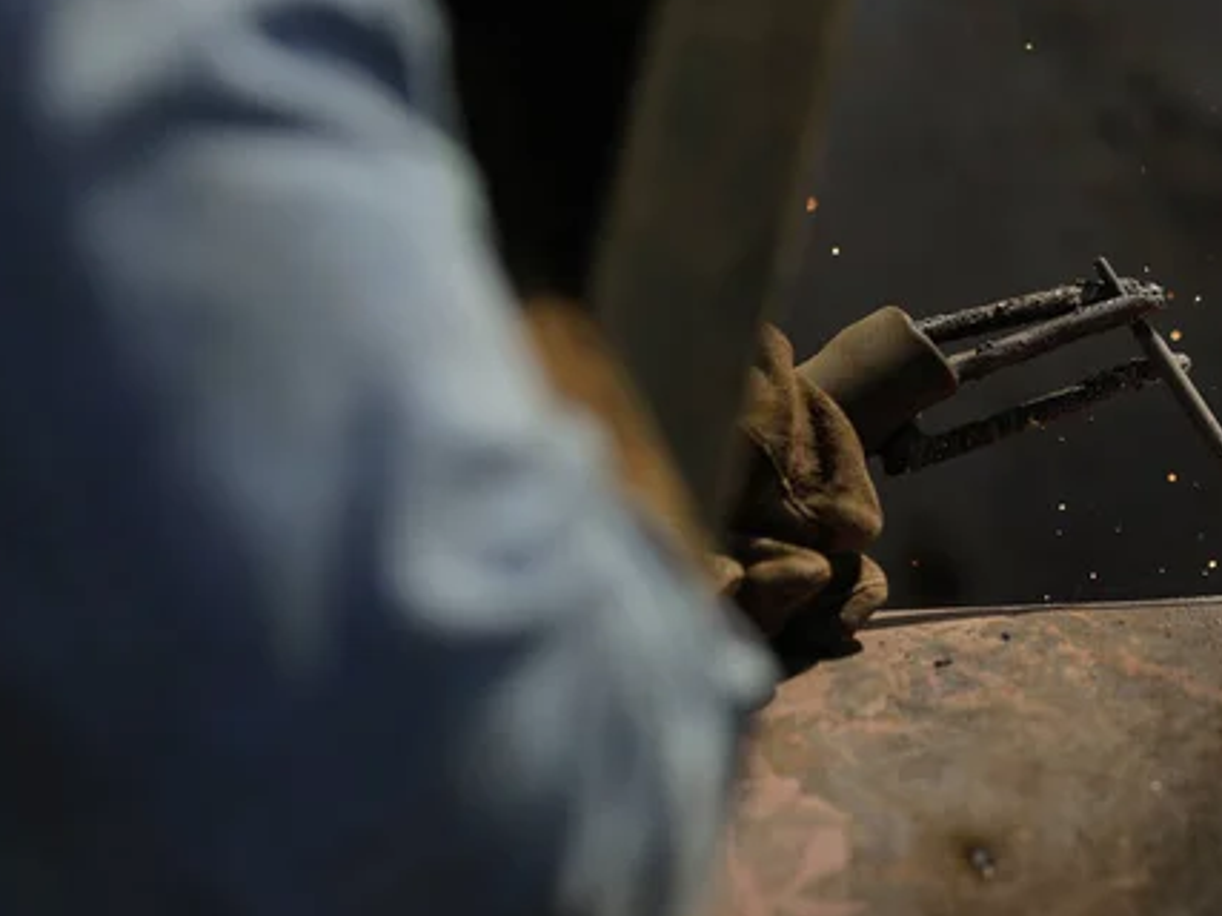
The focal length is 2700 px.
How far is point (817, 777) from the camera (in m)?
1.085
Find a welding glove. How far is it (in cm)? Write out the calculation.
Location: (776, 493)
Opposite edges: (533, 299), (877, 605)
Apparent size = √((877 - 533)² + (605 - 299)²) = 460 px
Physical size ≈ 20.0 cm
Distance = focal length × physical size / apparent size = 2700 × 20.0 / 460 = 117.4 cm
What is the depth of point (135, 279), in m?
0.658
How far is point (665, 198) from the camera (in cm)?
73.2
